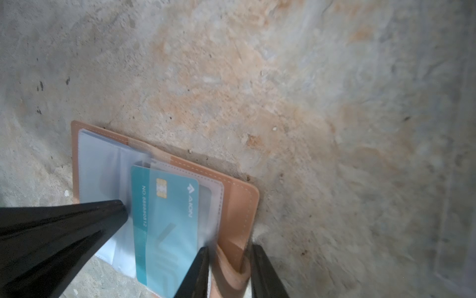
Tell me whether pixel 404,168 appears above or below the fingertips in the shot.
Above.
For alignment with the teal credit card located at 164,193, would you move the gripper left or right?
Left.
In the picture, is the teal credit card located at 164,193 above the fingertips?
Yes.
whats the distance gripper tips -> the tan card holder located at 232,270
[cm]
0.9 cm.
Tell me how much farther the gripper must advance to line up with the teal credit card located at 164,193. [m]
0.027 m.
